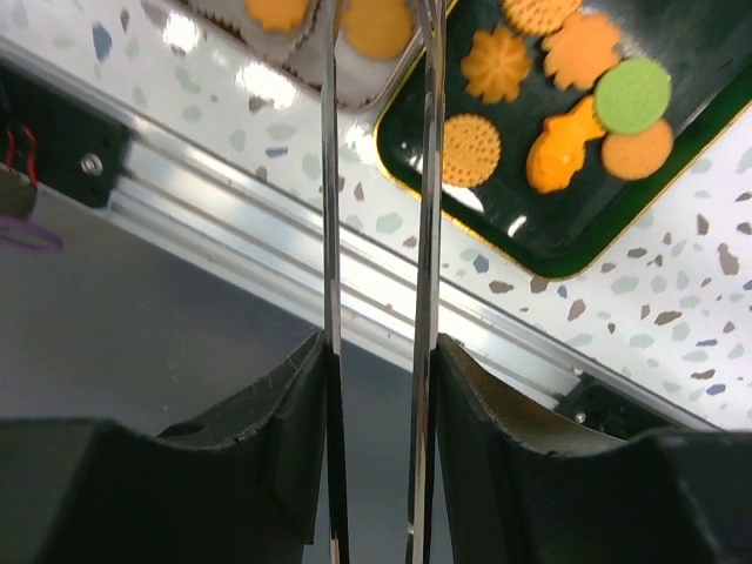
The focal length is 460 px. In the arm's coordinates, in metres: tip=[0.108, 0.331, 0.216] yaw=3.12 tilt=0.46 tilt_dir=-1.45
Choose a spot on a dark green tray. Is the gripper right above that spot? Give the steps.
Dark green tray: pixel (698, 38)
Where the gripper would land: (403, 196)
Error right in the image: about 0.178 m
Error up in the image: about 0.102 m
Image right, in the arm's axes = (cos(yaw), sin(yaw)) = (cos(3.12), sin(3.12)) = (-1.000, 0.022)
Image up, in the arm's axes = (-sin(yaw), cos(yaw)) = (-0.022, -1.000)
Move = error right * image right + error up * image up = 0.178 * (-1.000, 0.022) + 0.102 * (-0.022, -1.000) = (-0.180, -0.098) m
Target = tip + move = (0.108, 0.331) + (-0.180, -0.098) = (-0.072, 0.233) m
Distance to move = sqrt((-0.180)^2 + (-0.098)^2) = 0.205 m
Lined up (within 0.02 m)? 0.205 >= 0.02, so no
